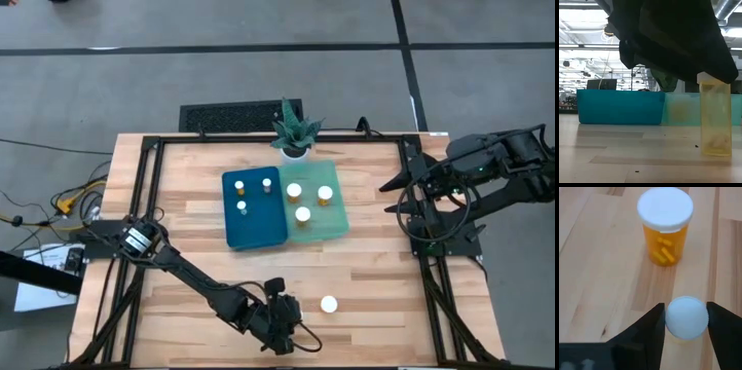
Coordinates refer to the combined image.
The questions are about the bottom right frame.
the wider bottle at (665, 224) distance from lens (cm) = 12.7
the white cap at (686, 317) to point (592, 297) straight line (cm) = 11.2
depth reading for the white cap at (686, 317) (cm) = 10.2
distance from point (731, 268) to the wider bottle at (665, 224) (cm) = 10.2
